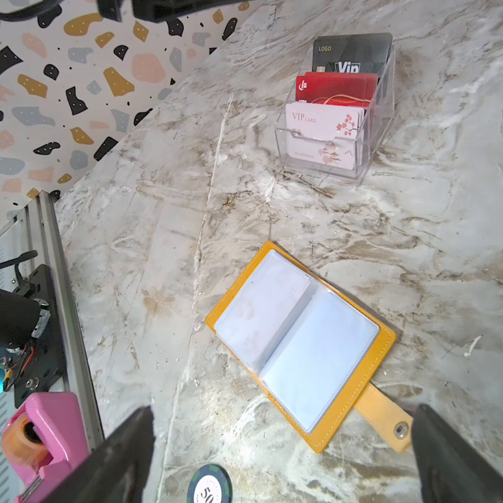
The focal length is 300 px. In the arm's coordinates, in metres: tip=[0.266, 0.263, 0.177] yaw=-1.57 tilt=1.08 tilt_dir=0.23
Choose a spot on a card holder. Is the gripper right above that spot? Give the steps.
Card holder: at (311, 345)
Going straight down, the gripper lands at: (363, 439)
Error right in the image ≈ -0.032 m
Error up in the image ≈ 0.064 m
Image right, in the arm's axes = (cos(yaw), sin(yaw)) = (cos(-1.57), sin(-1.57)) = (0.001, -1.000)
Image up, in the arm's axes = (-sin(yaw), cos(yaw)) = (1.000, 0.001)
Move = error right × image right + error up × image up = -0.032 × (0.001, -1.000) + 0.064 × (1.000, 0.001) = (0.064, 0.032) m
Target = tip + move = (0.266, 0.263) + (0.064, 0.032) = (0.330, 0.295) m
Length of the move = √(0.064² + 0.032²) = 0.072 m
Lined up (within 0.02 m)? 0.072 ≥ 0.02, so no
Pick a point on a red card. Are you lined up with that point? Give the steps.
Red card: at (320, 88)
Going straight down, the gripper lands at: (363, 439)
Error right in the image ≈ 0.010 m (as if seen from straight overhead; perspective puts the point's pixel left of the landing spot)
Error up in the image ≈ 0.303 m
Image right, in the arm's axes = (cos(yaw), sin(yaw)) = (cos(-1.57), sin(-1.57)) = (0.001, -1.000)
Image up, in the arm's axes = (-sin(yaw), cos(yaw)) = (1.000, 0.001)
Move = error right × image right + error up × image up = 0.010 × (0.001, -1.000) + 0.303 × (1.000, 0.001) = (0.303, -0.010) m
Target = tip + move = (0.266, 0.263) + (0.303, -0.010) = (0.569, 0.253) m
Length of the move = √(0.303² + (-0.010)²) = 0.303 m
Lined up (within 0.02 m)? 0.303 ≥ 0.02, so no
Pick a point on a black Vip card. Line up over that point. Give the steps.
Black Vip card: at (356, 54)
Going straight down, the gripper lands at: (363, 439)
Error right in the image ≈ 0.052 m (as if seen from straight overhead; perspective puts the point's pixel left of the landing spot)
Error up in the image ≈ 0.317 m
Image right, in the arm's axes = (cos(yaw), sin(yaw)) = (cos(-1.57), sin(-1.57)) = (0.001, -1.000)
Image up, in the arm's axes = (-sin(yaw), cos(yaw)) = (1.000, 0.001)
Move = error right × image right + error up × image up = 0.052 × (0.001, -1.000) + 0.317 × (1.000, 0.001) = (0.317, -0.052) m
Target = tip + move = (0.266, 0.263) + (0.317, -0.052) = (0.583, 0.211) m
Length of the move = √(0.317² + (-0.052)²) = 0.321 m
Lined up to begin with (within 0.02 m)? 0.321 ≥ 0.02, so no
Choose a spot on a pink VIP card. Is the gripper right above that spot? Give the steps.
Pink VIP card: at (326, 123)
Going straight down, the gripper lands at: (363, 439)
Error right in the image ≈ 0.009 m (as if seen from straight overhead; perspective puts the point's pixel left of the landing spot)
Error up in the image ≈ 0.264 m
Image right, in the arm's axes = (cos(yaw), sin(yaw)) = (cos(-1.57), sin(-1.57)) = (0.001, -1.000)
Image up, in the arm's axes = (-sin(yaw), cos(yaw)) = (1.000, 0.001)
Move = error right × image right + error up × image up = 0.009 × (0.001, -1.000) + 0.264 × (1.000, 0.001) = (0.264, -0.009) m
Target = tip + move = (0.266, 0.263) + (0.264, -0.009) = (0.530, 0.254) m
Length of the move = √(0.264² + (-0.009)²) = 0.264 m
Lined up (within 0.02 m)? 0.264 ≥ 0.02, so no
